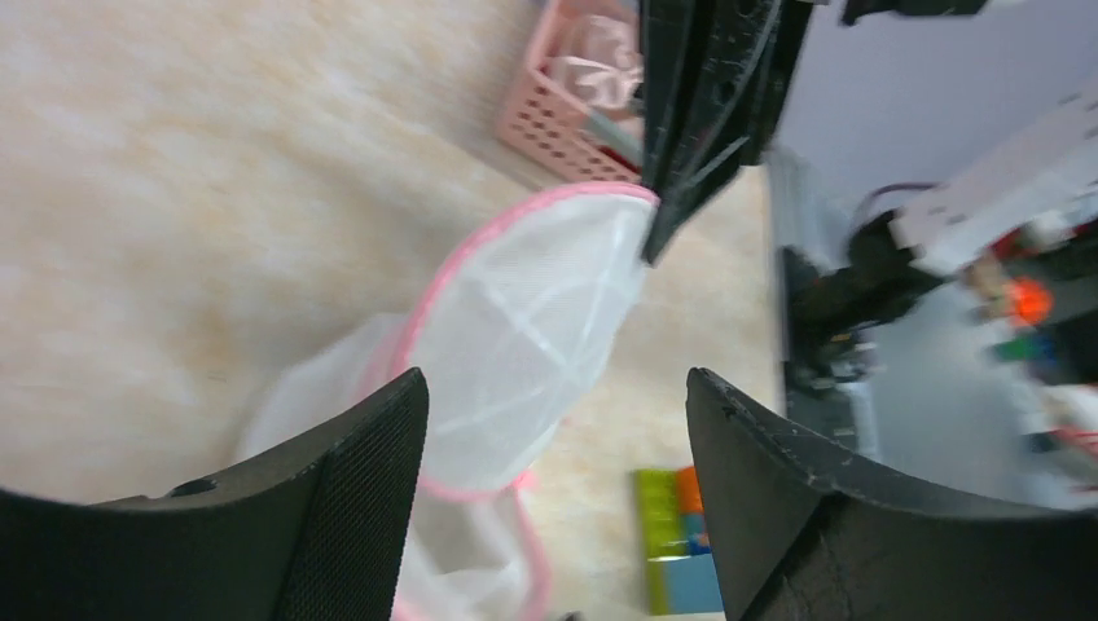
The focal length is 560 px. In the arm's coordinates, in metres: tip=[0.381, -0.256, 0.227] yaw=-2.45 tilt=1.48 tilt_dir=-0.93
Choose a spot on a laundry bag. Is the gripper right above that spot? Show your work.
Laundry bag: at (505, 333)
Going straight down, the gripper lands at: (359, 537)
Offset right in the picture ≈ 0.006 m
Offset up in the picture ≈ 0.045 m
Picture right, in the arm's axes = (cos(yaw), sin(yaw)) = (cos(-2.45), sin(-2.45)) = (-0.770, -0.638)
Picture up, in the arm's axes = (-sin(yaw), cos(yaw)) = (0.638, -0.770)
Move = offset right * picture right + offset up * picture up = 0.006 * (-0.770, -0.638) + 0.045 * (0.638, -0.770) = (0.024, -0.038) m
Goal = tip + move = (0.381, -0.256) + (0.024, -0.038) = (0.405, -0.294) m
Distance to move = sqrt(0.024^2 + (-0.038)^2) = 0.045 m
Lined up (within 0.02 m)? 0.045 >= 0.02, so no
